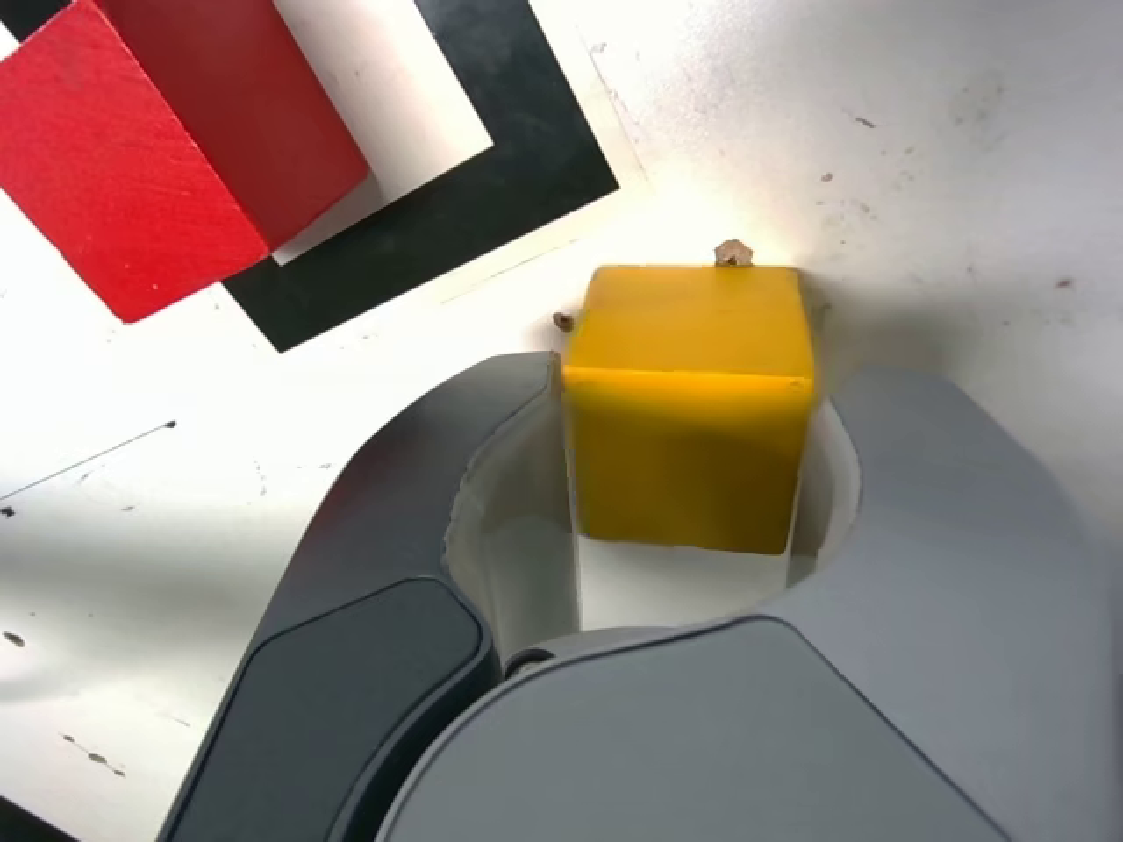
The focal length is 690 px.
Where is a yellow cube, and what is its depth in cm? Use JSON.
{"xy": [688, 376], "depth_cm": 10.4}
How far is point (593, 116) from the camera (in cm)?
12.5
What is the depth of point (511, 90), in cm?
12.5
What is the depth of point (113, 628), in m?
0.28
